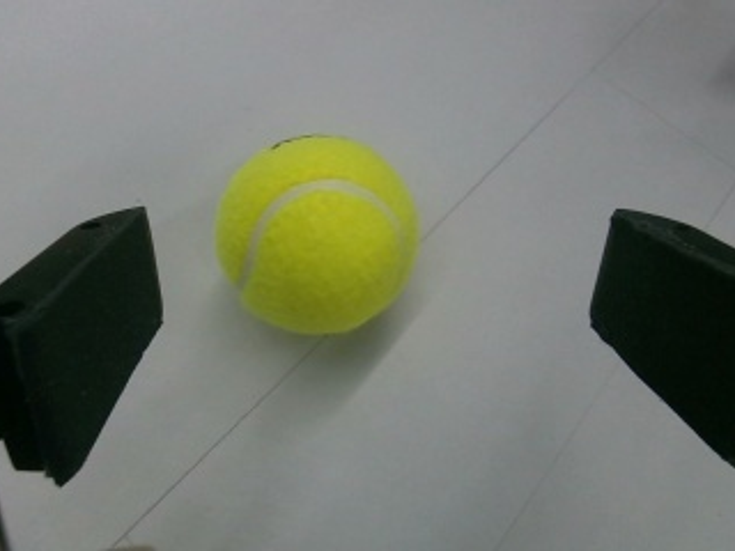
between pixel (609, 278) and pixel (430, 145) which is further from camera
pixel (430, 145)

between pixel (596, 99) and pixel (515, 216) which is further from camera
pixel (596, 99)

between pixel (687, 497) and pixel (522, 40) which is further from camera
pixel (522, 40)

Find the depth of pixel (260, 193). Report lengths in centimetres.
14.1

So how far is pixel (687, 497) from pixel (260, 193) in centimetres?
18.5

